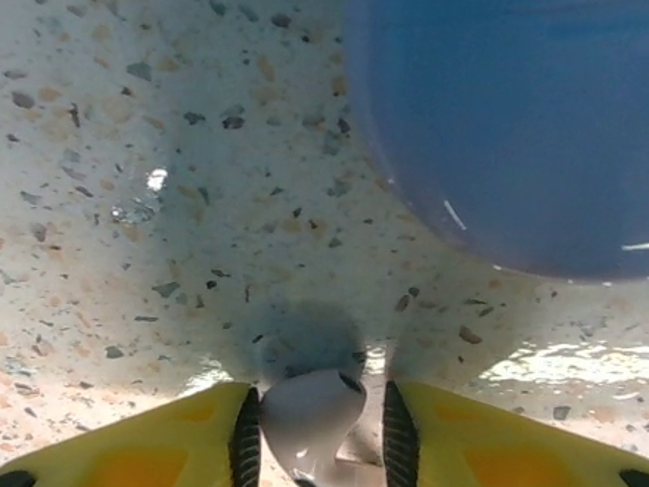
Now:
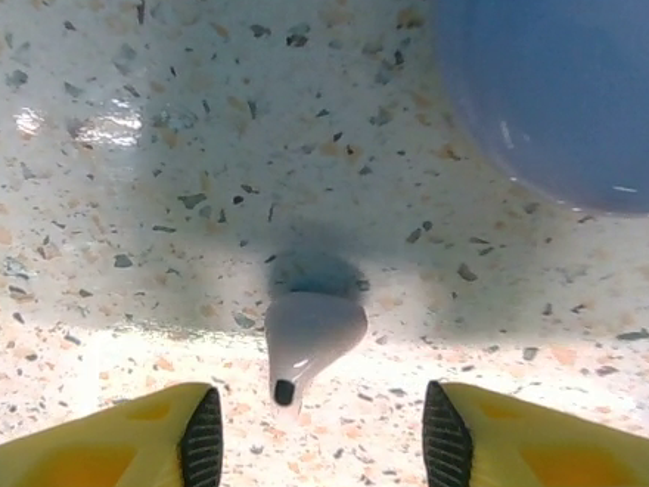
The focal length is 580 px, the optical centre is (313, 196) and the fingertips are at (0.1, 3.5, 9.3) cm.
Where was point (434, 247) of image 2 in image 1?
[427, 312]
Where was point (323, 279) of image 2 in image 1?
[316, 354]
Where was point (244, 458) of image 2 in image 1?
out of view
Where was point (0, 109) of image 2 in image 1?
out of view
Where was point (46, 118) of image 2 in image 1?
[11, 226]
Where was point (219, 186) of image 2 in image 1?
[189, 273]
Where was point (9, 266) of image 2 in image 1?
[10, 365]
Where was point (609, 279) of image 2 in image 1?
[637, 329]
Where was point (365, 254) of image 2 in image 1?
[354, 325]
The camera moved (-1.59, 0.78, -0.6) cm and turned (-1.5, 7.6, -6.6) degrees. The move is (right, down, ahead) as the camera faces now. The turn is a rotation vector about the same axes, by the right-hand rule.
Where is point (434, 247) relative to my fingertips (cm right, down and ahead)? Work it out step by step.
Match in image 1: (427, 312)
Lens distortion: small
Without the rotation = (427, 312) rotated by (1.5, -7.6, 6.6) degrees = (336, 302)
Parallax in x = 336 - 434 = -98 px
Pixels from centre = 336 - 313 = 23 px
Depth = (focal length * move right - pixels from centre * move ahead) / parallax = (580 * (-1.59) - 23 * (-0.6)) / (-98) = (-922.2 - (-13.8)) / (-98) = -908.4 / (-98) = 9.3 cm
Right of the camera = (x - centre x) * depth / focal length = (434 - 313) * 9.3 / 580 = 1.9 cm
Down from the camera = (y - centre y) * depth / focal length = (247 - 196) * 9.3 / 580 = 0.8 cm
Offset = (right, down, depth) - fingertips = (1.9, 0.8, 9.3) - (0.1, 3.5, 9.3) = (1.8, -2.7, 0.0) cm
Is that point where the fingertips would close? no
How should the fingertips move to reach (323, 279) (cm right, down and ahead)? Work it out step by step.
Match in image 1: (316, 354)
Lens distortion: small
Without the rotation = (316, 354) rotated by (1.5, -7.6, 6.6) degrees = (222, 334)
Parallax in x = 222 - 323 = -101 px
Pixels from centre = 222 - 313 = -91 px
Depth = (focal length * move right - pixels from centre * move ahead) / parallax = (580 * (-1.59) - (-91) * (-0.6)) / (-101) = (-922.2 - 54.6) / (-101) = -976.8 / (-101) = 9.7 cm
Right of the camera = (x - centre x) * depth / focal length = (323 - 313) * 9.7 / 580 = 0.2 cm
Down from the camera = (y - centre y) * depth / focal length = (279 - 196) * 9.7 / 580 = 1.4 cm
Offset = (right, down, depth) - fingertips = (0.2, 1.4, 9.7) - (0.1, 3.5, 9.3) = (0.1, -2.1, 0.4) cm
Is that point where the fingertips would close? maybe
